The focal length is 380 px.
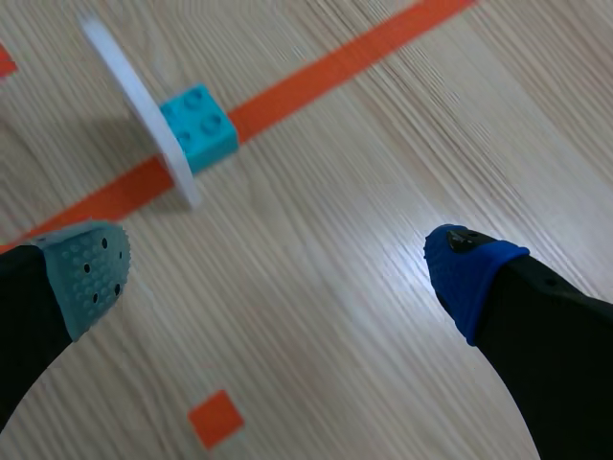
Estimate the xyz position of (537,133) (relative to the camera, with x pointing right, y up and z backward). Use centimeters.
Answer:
(13.4, 5.6, -22.1)

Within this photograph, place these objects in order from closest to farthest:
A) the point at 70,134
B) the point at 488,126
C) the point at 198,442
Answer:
the point at 198,442, the point at 70,134, the point at 488,126

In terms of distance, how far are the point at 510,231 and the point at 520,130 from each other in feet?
0.205

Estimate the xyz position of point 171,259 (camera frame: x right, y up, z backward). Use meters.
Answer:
(-0.071, -0.016, -0.189)

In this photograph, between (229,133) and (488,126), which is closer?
(229,133)

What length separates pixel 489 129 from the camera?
8.62 inches

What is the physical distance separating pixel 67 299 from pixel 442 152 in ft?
0.629

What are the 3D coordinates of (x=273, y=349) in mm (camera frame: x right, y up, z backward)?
(-19, -60, -185)

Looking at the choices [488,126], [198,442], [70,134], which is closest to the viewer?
[198,442]

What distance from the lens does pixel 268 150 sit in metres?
0.206

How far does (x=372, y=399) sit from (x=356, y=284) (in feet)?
0.186

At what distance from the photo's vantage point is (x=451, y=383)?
188mm

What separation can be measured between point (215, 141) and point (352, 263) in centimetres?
9.3

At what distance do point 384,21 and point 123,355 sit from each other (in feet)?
0.778

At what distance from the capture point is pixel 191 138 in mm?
182

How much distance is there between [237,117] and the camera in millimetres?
208

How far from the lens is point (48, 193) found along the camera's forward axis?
0.626 feet

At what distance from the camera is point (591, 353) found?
0.062 meters

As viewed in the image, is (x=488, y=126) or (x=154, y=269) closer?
(x=154, y=269)

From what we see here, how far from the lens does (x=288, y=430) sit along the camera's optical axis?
0.178 metres

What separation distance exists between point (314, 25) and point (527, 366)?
0.705 feet

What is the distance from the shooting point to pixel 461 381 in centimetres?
18.9
